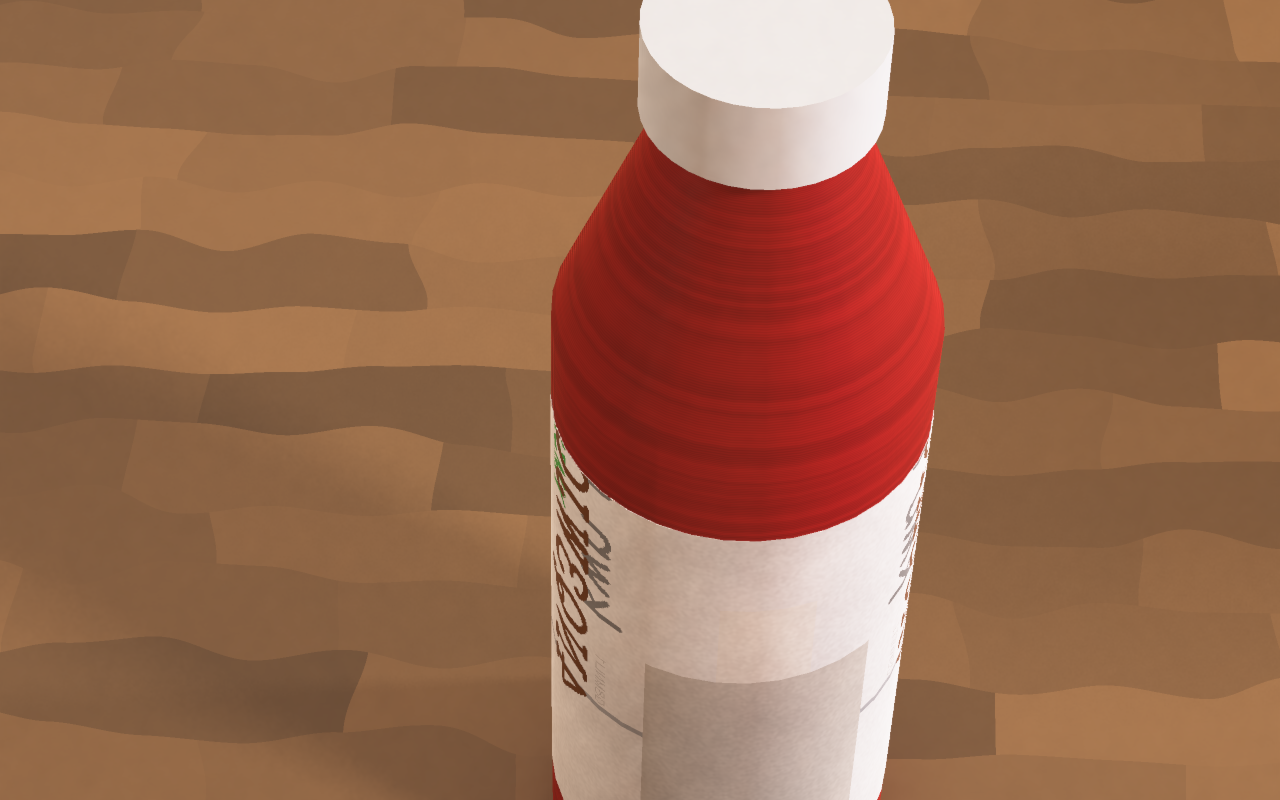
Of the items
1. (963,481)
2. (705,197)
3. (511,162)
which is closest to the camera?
(705,197)

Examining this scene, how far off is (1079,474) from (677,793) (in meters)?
0.124

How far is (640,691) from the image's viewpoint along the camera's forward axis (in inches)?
16.57

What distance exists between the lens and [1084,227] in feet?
1.860

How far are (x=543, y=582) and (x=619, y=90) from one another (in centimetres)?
12.1

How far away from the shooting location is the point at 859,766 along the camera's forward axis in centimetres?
44.4

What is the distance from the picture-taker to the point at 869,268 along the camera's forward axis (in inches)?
14.72

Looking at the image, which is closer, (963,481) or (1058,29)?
(963,481)

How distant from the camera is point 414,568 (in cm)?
51.0

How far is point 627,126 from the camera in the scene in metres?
0.583

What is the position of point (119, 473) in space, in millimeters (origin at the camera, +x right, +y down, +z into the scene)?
(-89, 13, 523)

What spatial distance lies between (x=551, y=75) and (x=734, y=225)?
0.763 ft

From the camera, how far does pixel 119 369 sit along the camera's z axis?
53.9cm

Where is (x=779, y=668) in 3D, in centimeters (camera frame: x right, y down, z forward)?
(1.9, 3.6, 41.2)

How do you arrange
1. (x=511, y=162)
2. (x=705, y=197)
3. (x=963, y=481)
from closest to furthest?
(x=705, y=197) < (x=963, y=481) < (x=511, y=162)

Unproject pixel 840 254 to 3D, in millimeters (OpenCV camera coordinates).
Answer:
(24, -18, 370)

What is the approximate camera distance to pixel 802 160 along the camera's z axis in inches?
14.02

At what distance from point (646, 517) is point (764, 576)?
0.69 inches

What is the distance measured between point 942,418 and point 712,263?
17.4 centimetres

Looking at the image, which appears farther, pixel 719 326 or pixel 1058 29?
pixel 1058 29

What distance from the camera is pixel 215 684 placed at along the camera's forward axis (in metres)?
0.494

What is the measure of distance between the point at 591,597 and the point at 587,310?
0.049 meters

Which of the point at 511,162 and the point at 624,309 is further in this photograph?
the point at 511,162
